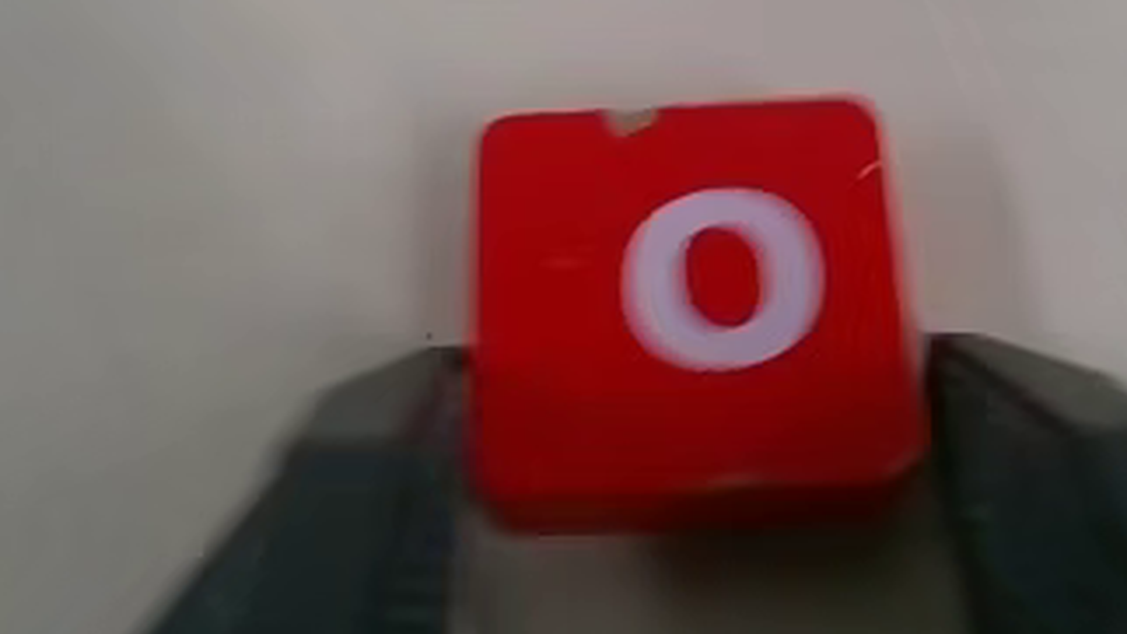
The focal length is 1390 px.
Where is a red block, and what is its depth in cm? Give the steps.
Location: (694, 345)
Opposite edges: (474, 326), (904, 306)
Span in pixels = √((904 − 474)² + (326 − 306)²) = 430 px
Actual span ≈ 3.1 cm
Distance = focal length × actual span / span in pixels = 1390 × 3.1 / 430 = 10.0 cm
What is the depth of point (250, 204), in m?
0.122
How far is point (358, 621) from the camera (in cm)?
6.5
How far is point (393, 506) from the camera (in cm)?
7.3
